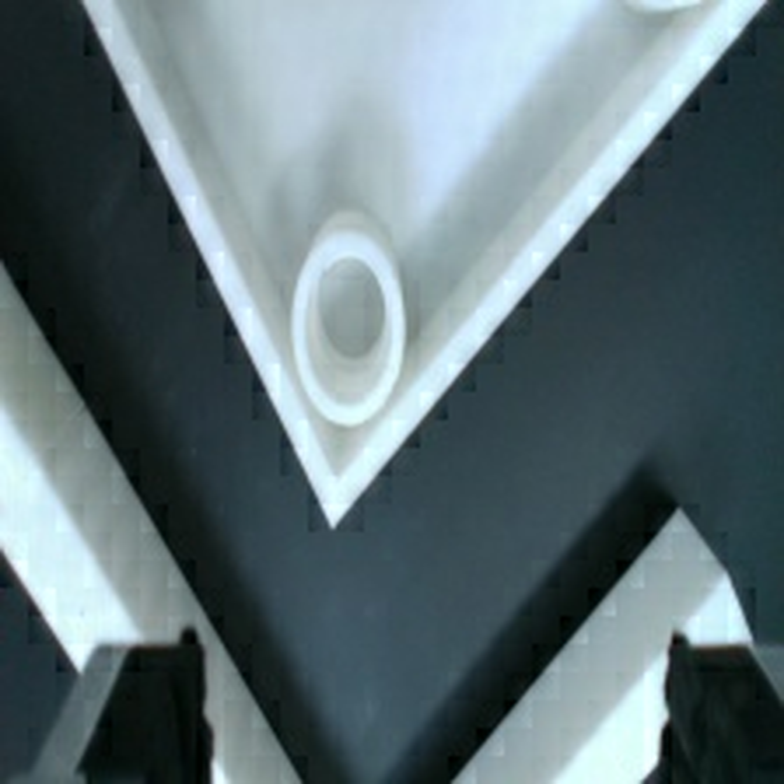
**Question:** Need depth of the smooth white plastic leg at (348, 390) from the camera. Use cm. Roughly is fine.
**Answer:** Its depth is about 17 centimetres.

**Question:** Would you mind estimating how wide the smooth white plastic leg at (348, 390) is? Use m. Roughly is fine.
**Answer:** Looks like 0.03 metres.

